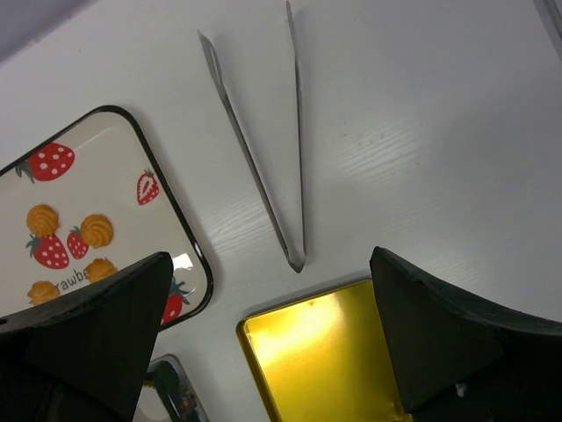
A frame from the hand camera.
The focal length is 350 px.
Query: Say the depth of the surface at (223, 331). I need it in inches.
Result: 16.1
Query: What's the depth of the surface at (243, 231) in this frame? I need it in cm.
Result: 39.4
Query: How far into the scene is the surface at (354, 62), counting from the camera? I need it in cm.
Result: 35.9
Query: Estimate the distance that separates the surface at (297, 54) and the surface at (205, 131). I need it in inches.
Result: 5.2
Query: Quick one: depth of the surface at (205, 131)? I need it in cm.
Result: 39.3
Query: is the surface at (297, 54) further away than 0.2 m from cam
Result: Yep.
